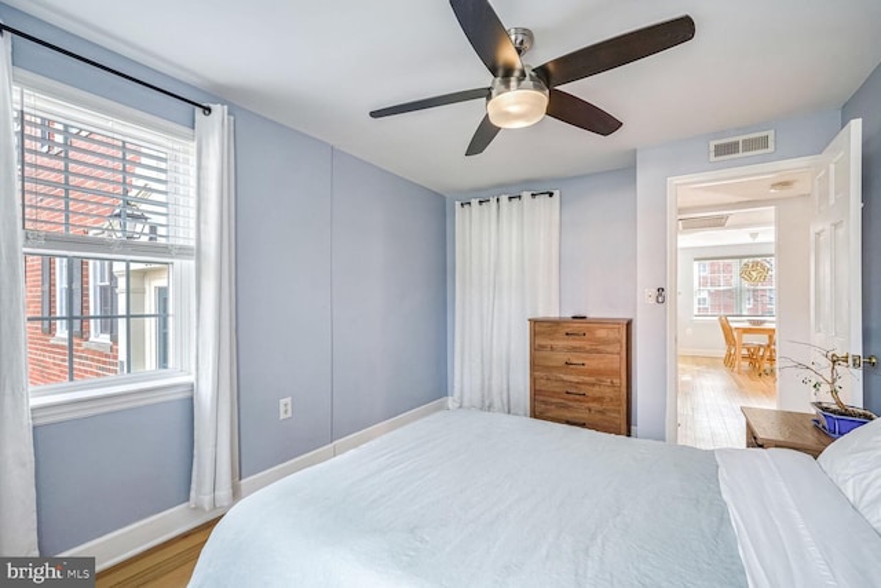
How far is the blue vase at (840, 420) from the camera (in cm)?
178.2
